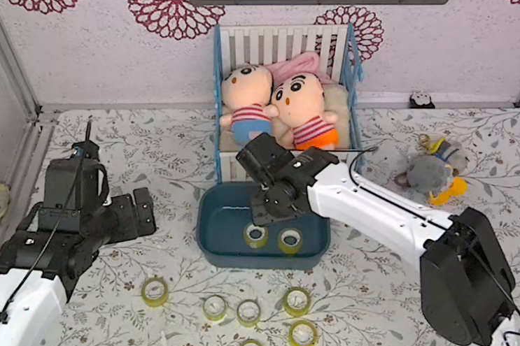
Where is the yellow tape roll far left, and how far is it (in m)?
(155, 291), 0.945 m
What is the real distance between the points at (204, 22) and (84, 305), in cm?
61.6
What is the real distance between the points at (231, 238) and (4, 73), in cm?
64.0
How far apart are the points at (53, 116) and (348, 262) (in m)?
0.78
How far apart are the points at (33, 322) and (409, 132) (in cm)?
92.6
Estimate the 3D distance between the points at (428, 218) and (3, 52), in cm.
96.3
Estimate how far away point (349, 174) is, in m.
0.66
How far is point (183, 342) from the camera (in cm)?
88.7
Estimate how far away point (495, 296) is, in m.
0.57
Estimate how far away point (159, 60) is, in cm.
118.0
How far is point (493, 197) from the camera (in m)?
1.08
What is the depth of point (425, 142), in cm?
117.2
